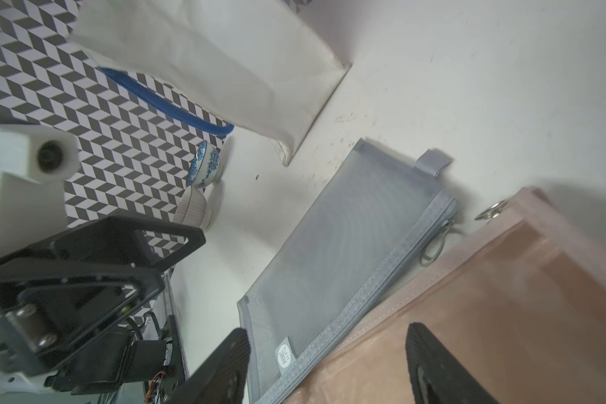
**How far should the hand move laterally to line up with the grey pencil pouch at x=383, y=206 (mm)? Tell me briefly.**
Probably 57 millimetres to the right.

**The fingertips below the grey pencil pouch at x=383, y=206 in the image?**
Yes.

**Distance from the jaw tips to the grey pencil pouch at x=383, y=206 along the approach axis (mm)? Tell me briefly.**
About 110 millimetres, forward only.

